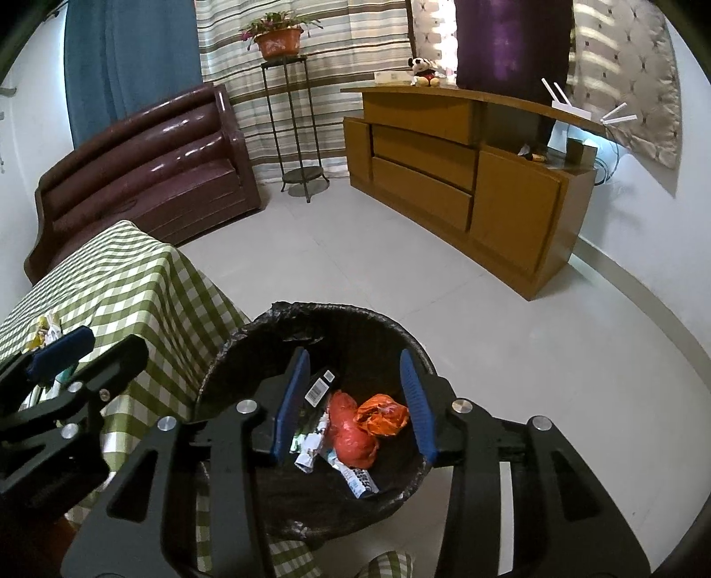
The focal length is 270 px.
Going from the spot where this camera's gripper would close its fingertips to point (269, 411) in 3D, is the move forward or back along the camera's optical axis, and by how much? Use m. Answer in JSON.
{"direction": "back", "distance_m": 0.057}

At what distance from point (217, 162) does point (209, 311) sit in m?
1.66

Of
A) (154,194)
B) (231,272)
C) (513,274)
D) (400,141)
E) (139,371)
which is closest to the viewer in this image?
(139,371)

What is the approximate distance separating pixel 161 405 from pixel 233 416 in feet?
0.50

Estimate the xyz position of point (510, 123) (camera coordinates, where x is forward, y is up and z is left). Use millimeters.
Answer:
(738, 592, -555)

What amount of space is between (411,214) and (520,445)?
133.0 centimetres

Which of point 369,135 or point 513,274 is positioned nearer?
point 513,274

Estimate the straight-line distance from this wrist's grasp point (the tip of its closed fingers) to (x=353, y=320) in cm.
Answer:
13.9

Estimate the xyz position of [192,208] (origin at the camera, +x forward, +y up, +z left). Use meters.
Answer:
(1.351, 0.464, 0.963)

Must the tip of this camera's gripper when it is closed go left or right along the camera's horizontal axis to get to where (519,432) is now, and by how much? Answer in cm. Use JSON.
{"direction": "right", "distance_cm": 4.9}

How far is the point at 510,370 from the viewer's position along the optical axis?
27.21 inches

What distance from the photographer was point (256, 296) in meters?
1.05

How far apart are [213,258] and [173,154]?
0.96 metres

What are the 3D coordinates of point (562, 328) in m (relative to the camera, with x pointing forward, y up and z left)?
(0.758, -0.144, -0.728)

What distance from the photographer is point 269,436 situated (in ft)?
0.21

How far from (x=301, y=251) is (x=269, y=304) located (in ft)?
1.10

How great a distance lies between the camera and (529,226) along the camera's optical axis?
730 mm

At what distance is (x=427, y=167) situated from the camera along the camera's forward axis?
1032 mm

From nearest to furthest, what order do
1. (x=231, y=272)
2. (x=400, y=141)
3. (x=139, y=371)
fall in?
(x=139, y=371)
(x=400, y=141)
(x=231, y=272)

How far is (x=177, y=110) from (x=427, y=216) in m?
1.88

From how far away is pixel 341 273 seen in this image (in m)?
1.10

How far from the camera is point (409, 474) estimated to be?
16.1 centimetres

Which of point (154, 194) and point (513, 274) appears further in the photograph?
point (154, 194)

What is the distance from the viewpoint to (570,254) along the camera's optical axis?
961 mm

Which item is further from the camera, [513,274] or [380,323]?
[513,274]

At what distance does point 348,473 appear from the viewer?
8.65 inches

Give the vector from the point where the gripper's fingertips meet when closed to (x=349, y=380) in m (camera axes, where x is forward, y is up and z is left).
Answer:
(0.163, -0.066, 0.008)
